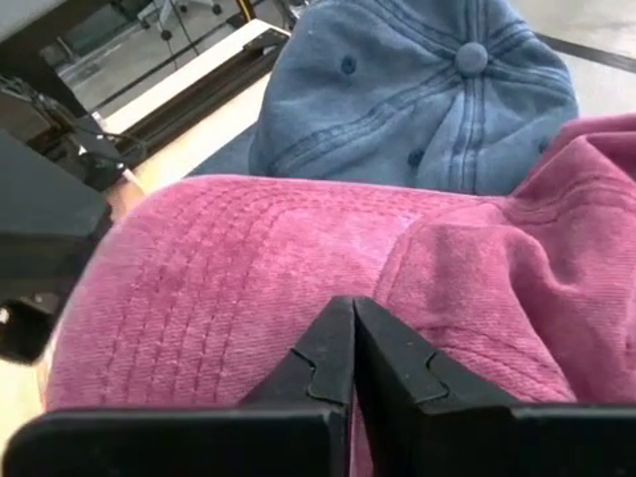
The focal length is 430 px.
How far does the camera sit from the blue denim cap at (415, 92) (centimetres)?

21.8 centimetres

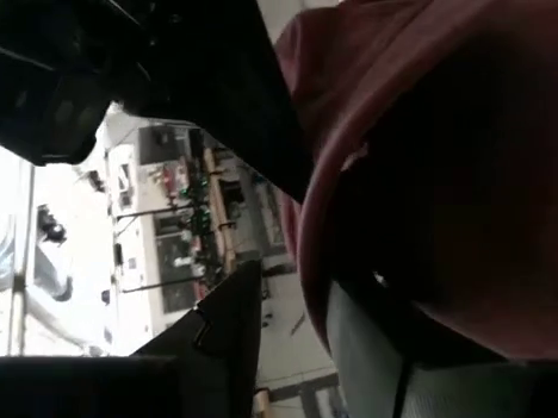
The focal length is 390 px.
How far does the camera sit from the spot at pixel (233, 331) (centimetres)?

6.5 centimetres

